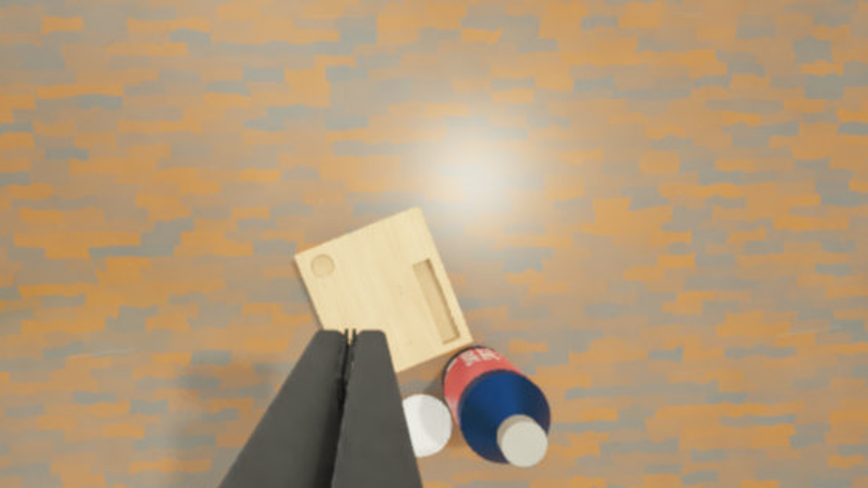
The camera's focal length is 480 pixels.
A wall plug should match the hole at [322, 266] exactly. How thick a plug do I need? approximately 0.02 meters
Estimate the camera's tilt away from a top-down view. approximately 6 deg
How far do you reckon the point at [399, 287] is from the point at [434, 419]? approximately 0.14 meters
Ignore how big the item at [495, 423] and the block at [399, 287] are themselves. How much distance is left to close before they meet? approximately 0.01 meters
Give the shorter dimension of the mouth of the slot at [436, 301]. approximately 0.02 meters
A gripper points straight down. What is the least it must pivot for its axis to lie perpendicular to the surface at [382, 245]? approximately 0 deg
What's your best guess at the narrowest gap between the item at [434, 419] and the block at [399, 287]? approximately 0.03 meters
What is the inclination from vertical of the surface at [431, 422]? approximately 90 deg
